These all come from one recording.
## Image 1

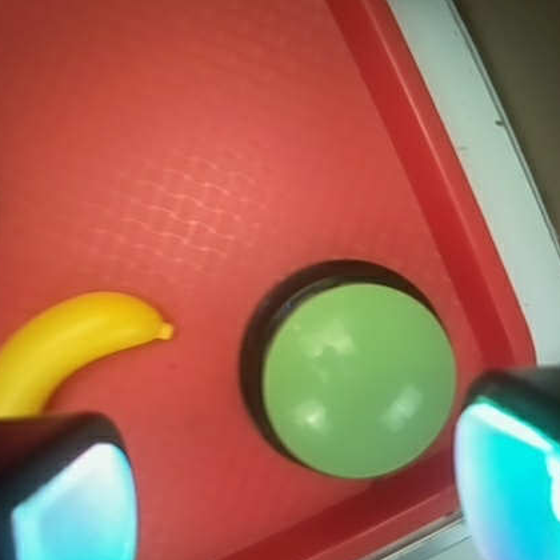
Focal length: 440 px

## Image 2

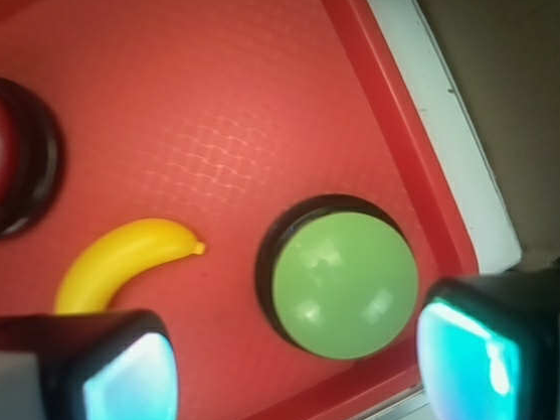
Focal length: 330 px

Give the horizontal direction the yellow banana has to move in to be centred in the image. Right.
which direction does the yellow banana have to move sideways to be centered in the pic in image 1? Right.
